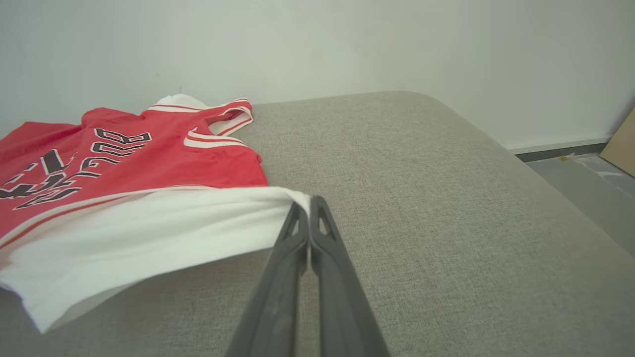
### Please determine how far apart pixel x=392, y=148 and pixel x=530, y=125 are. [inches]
29.4

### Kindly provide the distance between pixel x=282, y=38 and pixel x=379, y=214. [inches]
18.5

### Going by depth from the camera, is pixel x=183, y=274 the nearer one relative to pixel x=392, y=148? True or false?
true

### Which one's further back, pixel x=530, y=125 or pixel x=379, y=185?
pixel x=530, y=125

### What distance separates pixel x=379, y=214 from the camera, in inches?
7.9

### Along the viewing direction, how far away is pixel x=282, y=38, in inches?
19.5

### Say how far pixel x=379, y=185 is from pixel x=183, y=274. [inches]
6.9

